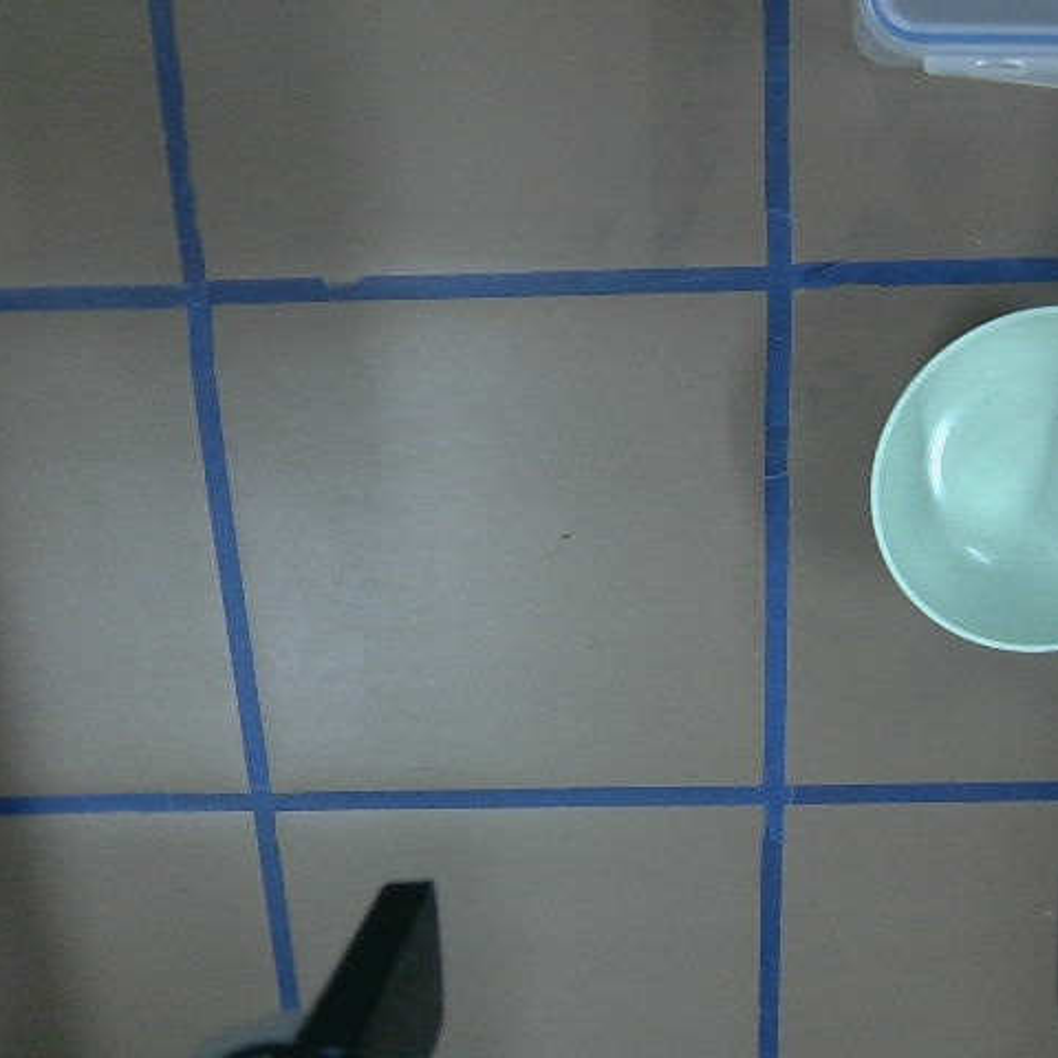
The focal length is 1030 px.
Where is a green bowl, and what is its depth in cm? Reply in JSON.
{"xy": [1048, 486], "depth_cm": 44.5}
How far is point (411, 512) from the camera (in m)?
0.455
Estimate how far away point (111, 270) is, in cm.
42.9
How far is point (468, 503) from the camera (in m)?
0.453
